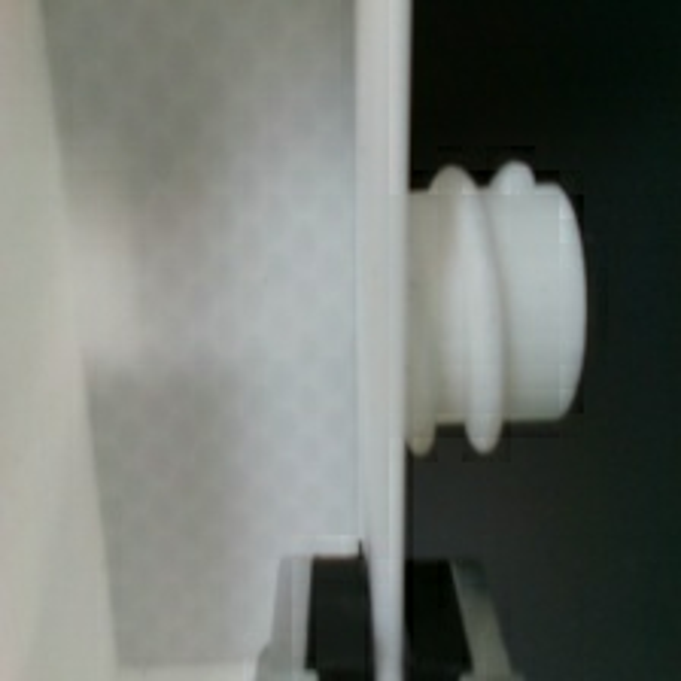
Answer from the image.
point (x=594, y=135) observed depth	10.5 centimeters
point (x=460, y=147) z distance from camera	10.5 centimeters
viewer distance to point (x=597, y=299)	11.2 centimeters
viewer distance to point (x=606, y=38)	10.2 centimeters
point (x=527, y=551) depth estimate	12.3 centimeters
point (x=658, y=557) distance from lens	12.6 centimeters
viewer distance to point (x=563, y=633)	12.8 centimeters
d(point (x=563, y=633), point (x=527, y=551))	1.9 centimeters
